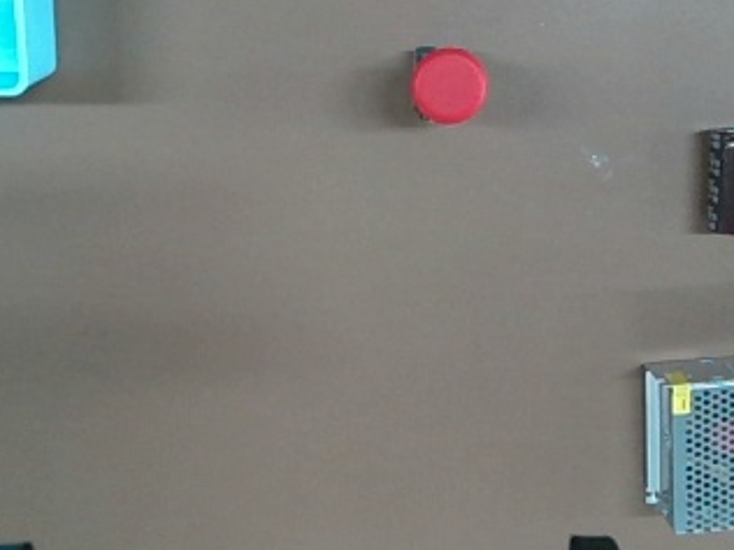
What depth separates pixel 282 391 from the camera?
0.569m

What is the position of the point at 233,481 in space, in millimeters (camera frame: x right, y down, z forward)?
(-85, 132, 583)

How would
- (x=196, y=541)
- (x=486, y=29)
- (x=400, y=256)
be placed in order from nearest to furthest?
(x=486, y=29) → (x=400, y=256) → (x=196, y=541)

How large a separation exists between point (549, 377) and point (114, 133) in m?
0.305

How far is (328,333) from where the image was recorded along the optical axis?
0.560 meters

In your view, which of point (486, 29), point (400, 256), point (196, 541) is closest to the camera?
point (486, 29)

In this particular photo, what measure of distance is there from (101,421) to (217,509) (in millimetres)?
94

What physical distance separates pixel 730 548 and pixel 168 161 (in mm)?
441

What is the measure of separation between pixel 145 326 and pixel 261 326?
0.071 metres

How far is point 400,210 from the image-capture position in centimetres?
54.2

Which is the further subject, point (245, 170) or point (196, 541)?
point (196, 541)

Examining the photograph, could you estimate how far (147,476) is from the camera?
22.88 inches

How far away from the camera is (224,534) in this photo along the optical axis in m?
0.593

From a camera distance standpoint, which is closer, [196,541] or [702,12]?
[702,12]

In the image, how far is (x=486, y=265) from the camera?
0.551 m

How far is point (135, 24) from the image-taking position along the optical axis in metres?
0.511

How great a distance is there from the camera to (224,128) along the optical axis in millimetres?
527

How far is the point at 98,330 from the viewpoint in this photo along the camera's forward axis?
1.825 feet

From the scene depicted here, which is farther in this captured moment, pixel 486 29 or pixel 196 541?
pixel 196 541

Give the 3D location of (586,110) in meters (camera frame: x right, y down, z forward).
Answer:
(0.130, -0.098, 0.529)

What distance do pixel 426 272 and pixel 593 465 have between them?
16.9 cm

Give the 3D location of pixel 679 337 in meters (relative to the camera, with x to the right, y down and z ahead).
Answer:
(0.195, 0.039, 0.566)

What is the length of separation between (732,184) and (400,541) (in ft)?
1.003
